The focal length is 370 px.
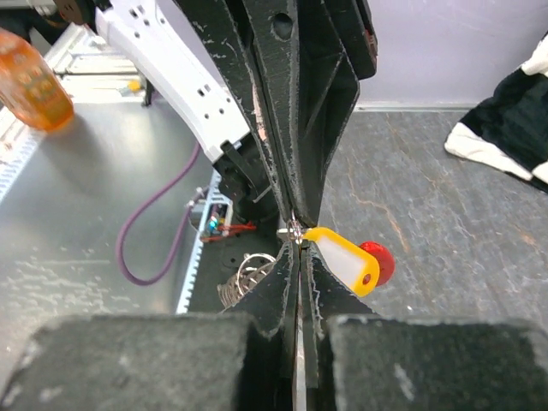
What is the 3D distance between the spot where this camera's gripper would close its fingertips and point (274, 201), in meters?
0.367

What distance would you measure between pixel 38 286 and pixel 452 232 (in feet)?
1.873

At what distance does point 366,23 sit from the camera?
16.8 centimetres

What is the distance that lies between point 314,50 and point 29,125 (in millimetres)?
718

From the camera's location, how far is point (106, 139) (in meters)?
0.688

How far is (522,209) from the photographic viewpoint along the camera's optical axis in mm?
505

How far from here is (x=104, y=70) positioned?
32.36 inches

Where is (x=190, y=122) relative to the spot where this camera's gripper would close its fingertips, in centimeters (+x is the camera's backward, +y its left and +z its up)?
(-28.4, 10.5, 11.2)

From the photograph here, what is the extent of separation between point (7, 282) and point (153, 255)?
7.81 inches

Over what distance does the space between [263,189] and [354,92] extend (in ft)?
0.873

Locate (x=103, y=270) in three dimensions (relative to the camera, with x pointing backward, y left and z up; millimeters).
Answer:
(-526, 233, -89)

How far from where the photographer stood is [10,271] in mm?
541

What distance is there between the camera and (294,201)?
0.512 ft

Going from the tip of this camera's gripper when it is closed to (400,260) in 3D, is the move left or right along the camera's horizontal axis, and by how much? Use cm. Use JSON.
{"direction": "right", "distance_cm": 15.8}

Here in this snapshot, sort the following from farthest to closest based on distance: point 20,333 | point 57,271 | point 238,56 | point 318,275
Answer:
point 57,271 > point 20,333 > point 238,56 > point 318,275

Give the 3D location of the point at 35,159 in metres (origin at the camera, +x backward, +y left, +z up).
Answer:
(-0.676, 0.412, 0.080)

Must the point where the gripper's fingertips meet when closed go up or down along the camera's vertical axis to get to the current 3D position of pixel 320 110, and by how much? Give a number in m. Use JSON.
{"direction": "up", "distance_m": 0.062}

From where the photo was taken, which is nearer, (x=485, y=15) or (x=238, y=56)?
(x=238, y=56)

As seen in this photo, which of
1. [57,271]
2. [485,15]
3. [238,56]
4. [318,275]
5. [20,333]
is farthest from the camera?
[485,15]

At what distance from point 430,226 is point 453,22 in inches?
14.00

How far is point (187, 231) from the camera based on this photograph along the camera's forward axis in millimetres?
549

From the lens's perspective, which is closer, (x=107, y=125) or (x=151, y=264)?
(x=151, y=264)

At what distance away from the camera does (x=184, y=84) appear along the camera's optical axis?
41.8 centimetres

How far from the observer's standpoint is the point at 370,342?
0.031m

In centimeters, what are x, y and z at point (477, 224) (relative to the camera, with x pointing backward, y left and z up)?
(-50.0, -28.8, -2.7)

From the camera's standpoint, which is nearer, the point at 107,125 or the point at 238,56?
the point at 238,56

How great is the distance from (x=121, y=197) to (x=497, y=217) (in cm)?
56.8
